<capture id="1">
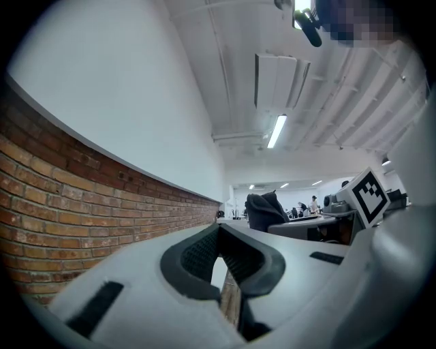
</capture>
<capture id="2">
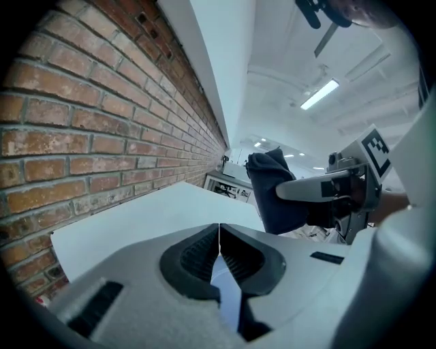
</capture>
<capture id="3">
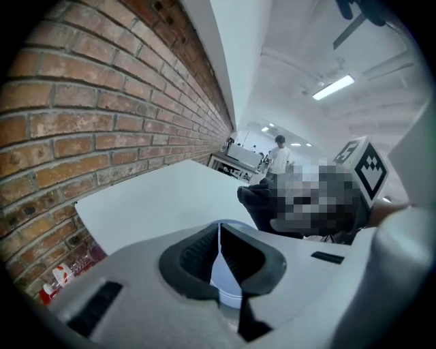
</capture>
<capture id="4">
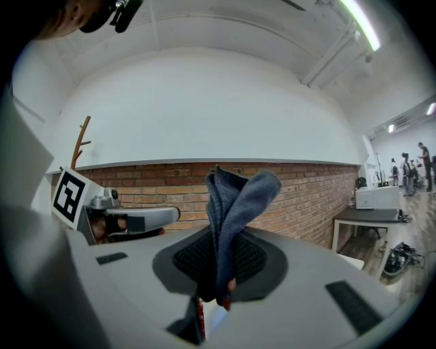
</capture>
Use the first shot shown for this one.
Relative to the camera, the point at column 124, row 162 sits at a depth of 0.5 metres.
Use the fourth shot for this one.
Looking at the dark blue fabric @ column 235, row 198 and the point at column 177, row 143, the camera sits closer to the dark blue fabric @ column 235, row 198.
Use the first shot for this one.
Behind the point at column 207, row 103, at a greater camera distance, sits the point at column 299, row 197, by 2.2 metres.
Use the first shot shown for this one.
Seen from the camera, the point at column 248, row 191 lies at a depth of 4.5 metres.
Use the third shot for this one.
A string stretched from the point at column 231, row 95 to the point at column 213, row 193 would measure 0.9 metres.
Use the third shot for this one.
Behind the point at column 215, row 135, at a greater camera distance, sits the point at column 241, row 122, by 1.4 metres.
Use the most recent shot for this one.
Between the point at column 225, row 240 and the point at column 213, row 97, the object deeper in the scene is the point at column 213, row 97.
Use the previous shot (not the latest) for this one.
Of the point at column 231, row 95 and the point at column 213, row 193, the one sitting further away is the point at column 231, row 95.
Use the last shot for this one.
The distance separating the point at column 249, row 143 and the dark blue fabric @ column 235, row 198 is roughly 0.6 metres.
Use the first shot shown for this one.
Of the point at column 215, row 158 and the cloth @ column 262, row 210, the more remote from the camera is the point at column 215, row 158.
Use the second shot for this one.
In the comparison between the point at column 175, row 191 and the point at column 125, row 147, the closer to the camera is the point at column 125, row 147.
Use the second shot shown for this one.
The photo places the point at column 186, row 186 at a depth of 0.7 metres.
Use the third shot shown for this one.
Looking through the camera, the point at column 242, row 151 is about 1.9 metres away.
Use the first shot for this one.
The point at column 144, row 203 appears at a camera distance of 0.7 metres.
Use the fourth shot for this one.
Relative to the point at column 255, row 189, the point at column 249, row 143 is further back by 0.5 metres.
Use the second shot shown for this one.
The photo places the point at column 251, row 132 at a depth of 3.1 metres.
